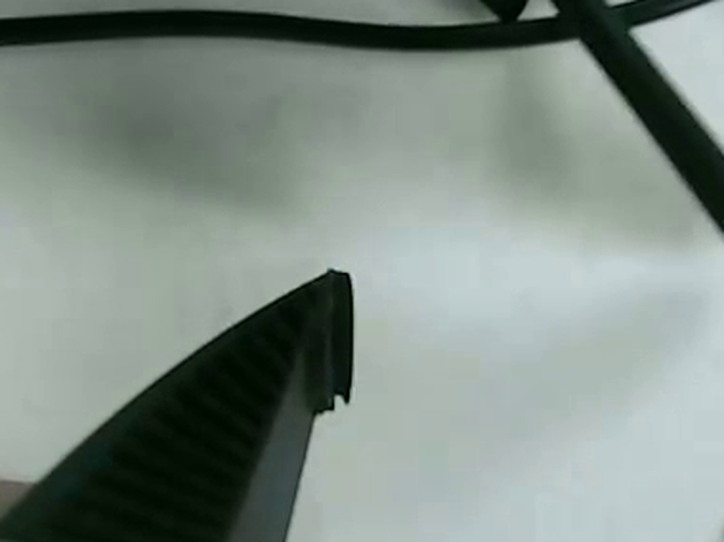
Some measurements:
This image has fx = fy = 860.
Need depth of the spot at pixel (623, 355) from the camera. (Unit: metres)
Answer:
Roughly 0.144 m
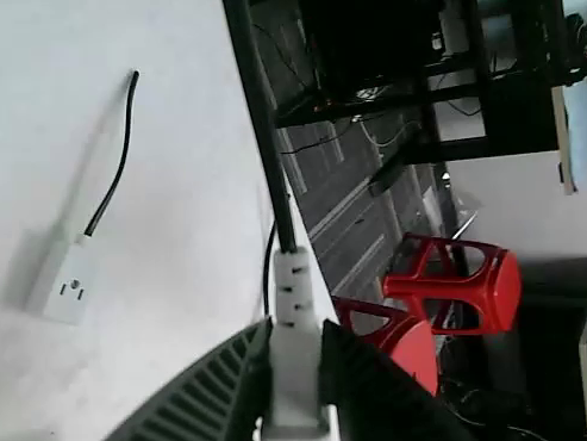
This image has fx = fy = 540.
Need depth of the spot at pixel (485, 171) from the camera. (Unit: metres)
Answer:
Roughly 2.468 m
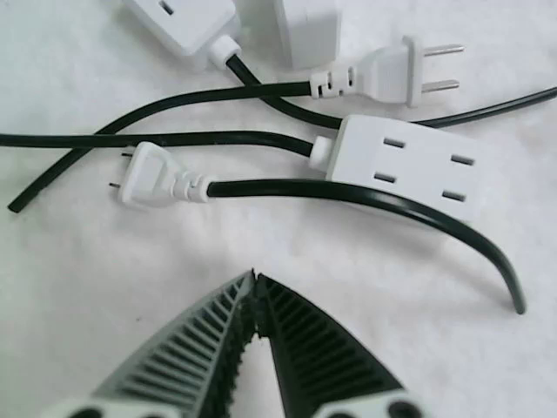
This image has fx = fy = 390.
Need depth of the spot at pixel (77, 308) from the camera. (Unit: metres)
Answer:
Roughly 0.181 m
